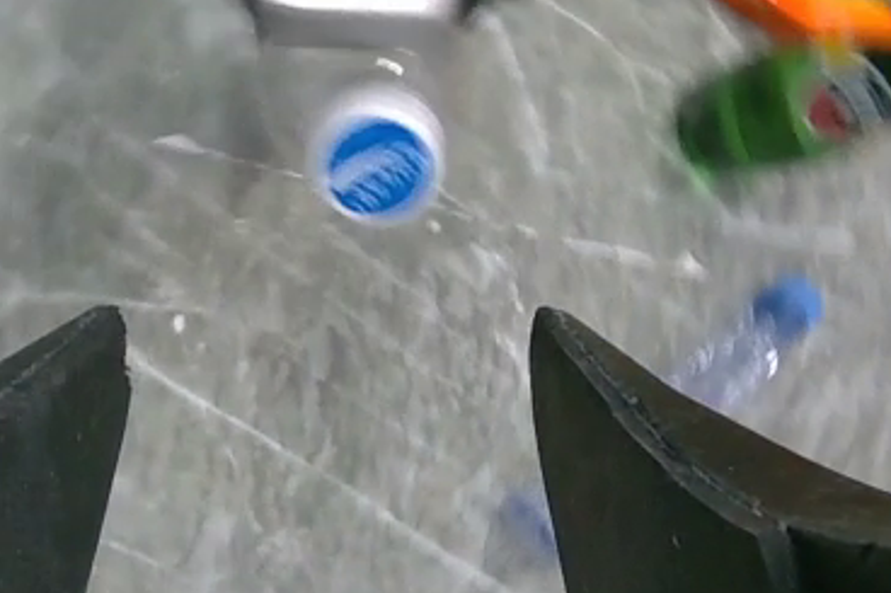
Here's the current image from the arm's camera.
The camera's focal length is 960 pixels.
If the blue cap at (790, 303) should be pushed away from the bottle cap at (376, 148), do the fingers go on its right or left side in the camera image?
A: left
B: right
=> A: left
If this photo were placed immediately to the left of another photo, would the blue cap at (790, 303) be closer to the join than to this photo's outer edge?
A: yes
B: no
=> A: yes
